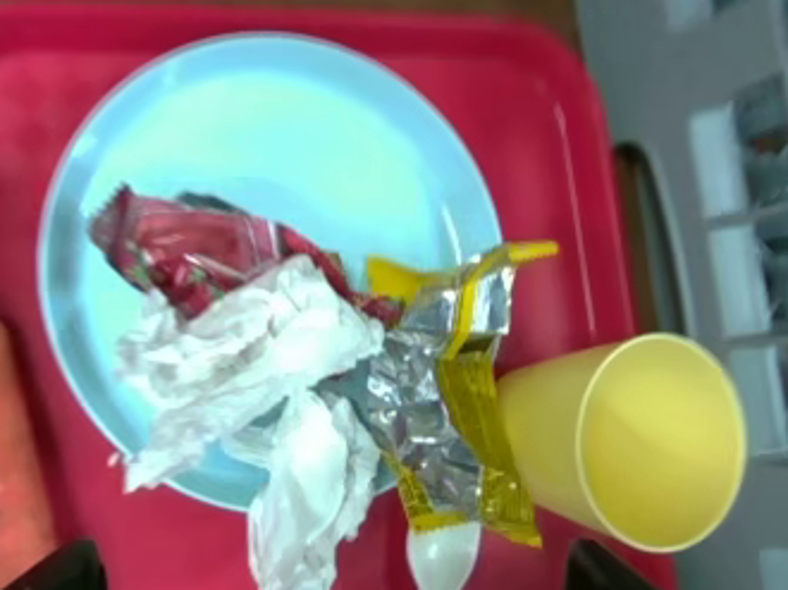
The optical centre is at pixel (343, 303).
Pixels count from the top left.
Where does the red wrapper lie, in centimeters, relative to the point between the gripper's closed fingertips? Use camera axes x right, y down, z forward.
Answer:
(-5.3, -5.2, 18.0)
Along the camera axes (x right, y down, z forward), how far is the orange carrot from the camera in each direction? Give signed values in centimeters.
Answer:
(-10.6, 6.8, 24.6)
